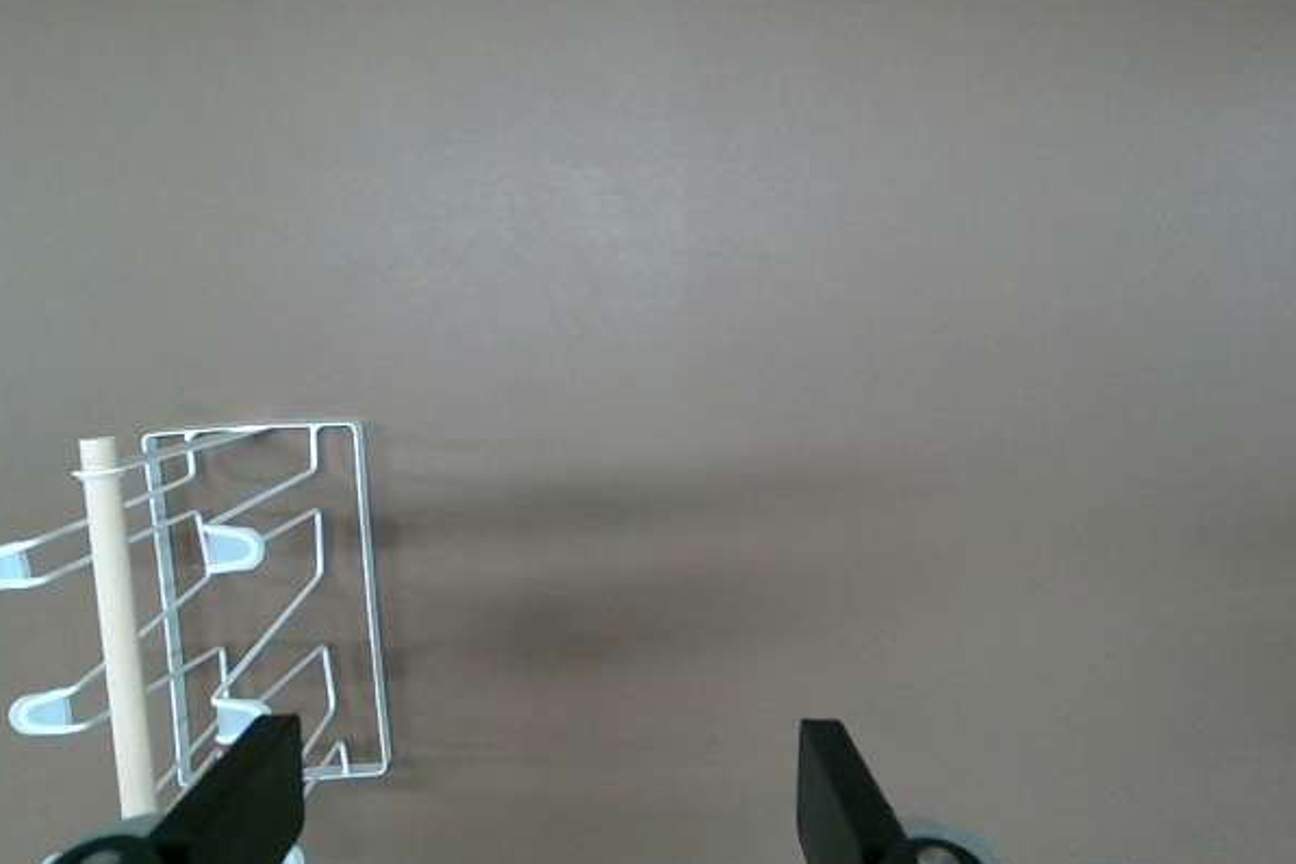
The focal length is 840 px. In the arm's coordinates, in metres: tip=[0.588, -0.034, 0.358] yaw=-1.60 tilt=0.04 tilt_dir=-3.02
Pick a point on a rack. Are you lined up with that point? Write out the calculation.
Rack: at (250, 543)
Where the gripper would land: (588, 441)
Offset right in the picture ≈ -0.144 m
Offset up in the picture ≈ -0.016 m
Picture right, in the arm's axes = (cos(yaw), sin(yaw)) = (cos(-1.60), sin(-1.60)) = (-0.029, -1.000)
Picture up, in the arm's axes = (-sin(yaw), cos(yaw)) = (1.000, -0.029)
Move = offset right × picture right + offset up × picture up = -0.144 × (-0.029, -1.000) + (-0.016) × (1.000, -0.029) = (-0.012, 0.144) m
Goal = tip + move = (0.588, -0.034) + (-0.012, 0.144) = (0.576, 0.110) m
Distance to move = √((-0.012)² + 0.144²) = 0.144 m
Lined up (within 0.02 m)? 0.144 ≥ 0.02, so no
